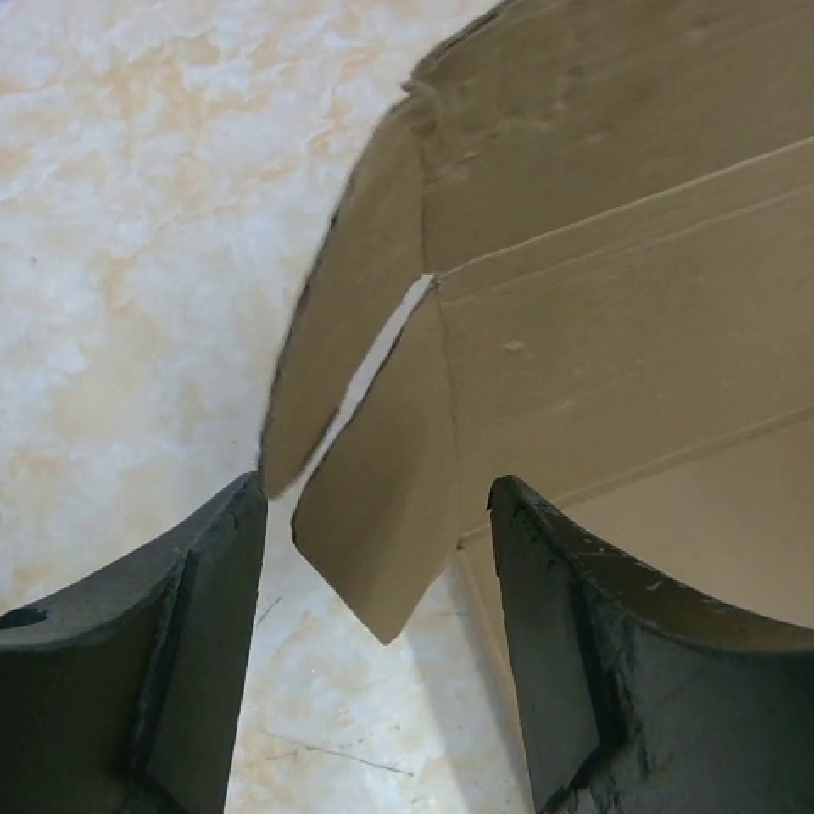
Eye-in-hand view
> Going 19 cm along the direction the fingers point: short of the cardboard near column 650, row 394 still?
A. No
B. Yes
A.
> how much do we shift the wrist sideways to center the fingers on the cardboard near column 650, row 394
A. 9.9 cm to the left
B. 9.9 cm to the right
B.
